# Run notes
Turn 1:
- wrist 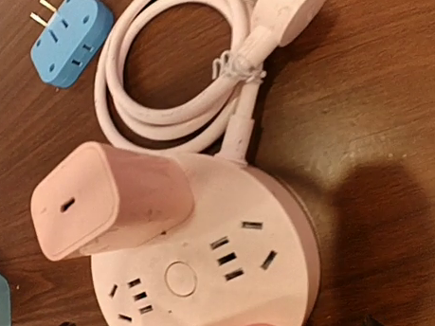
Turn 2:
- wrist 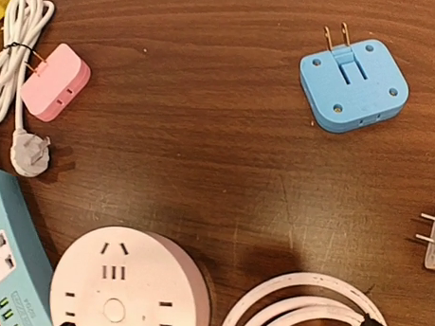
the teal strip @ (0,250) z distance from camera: 20 cm
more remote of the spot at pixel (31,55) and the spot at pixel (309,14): the spot at pixel (31,55)
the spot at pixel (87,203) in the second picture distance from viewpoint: 22 cm
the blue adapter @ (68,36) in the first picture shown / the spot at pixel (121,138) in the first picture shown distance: 9 cm
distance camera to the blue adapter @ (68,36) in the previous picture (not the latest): 19 cm
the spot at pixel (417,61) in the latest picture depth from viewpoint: 20 cm
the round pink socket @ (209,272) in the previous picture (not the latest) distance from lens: 11 cm
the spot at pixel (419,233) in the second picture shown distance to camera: 17 cm
